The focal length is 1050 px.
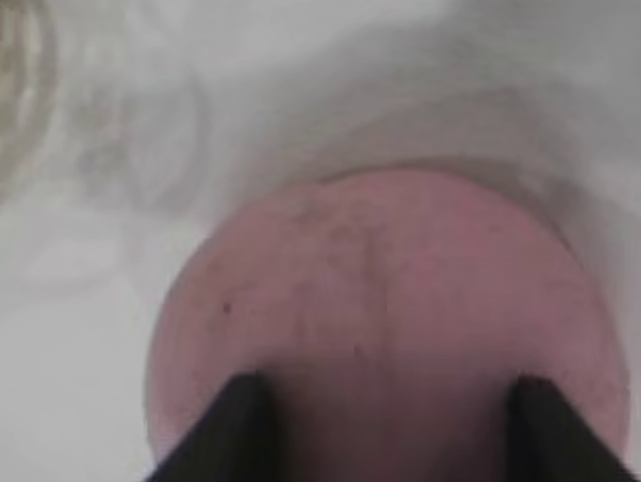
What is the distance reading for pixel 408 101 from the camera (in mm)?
155

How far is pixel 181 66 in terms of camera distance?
0.165 metres

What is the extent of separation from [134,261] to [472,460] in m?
0.084

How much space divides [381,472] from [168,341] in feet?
0.129

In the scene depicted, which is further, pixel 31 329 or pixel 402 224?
pixel 31 329

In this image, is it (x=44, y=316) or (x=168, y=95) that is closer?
(x=168, y=95)

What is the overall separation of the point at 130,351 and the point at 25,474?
4.3 cm

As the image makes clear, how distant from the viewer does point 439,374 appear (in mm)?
122

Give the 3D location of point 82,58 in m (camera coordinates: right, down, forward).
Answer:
(-0.038, -0.029, 0.170)

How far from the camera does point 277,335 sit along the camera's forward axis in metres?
0.128

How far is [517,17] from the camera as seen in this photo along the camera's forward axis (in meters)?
0.144

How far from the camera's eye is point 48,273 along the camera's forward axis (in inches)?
7.60

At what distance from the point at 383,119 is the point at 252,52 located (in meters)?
0.023

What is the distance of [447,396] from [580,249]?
4.6cm

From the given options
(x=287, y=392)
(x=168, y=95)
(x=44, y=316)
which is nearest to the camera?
(x=287, y=392)

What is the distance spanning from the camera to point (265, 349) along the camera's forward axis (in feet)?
0.422

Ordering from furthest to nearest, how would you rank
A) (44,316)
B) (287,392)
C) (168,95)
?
(44,316)
(168,95)
(287,392)

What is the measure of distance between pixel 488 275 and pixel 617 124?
3.5cm

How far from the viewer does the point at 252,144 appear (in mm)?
167

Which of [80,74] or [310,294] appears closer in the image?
[310,294]

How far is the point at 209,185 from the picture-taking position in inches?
6.84

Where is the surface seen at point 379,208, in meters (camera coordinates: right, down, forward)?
(0.008, -0.004, 0.135)

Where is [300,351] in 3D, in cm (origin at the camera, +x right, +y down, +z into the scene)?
(-0.2, 1.3, 12.6)
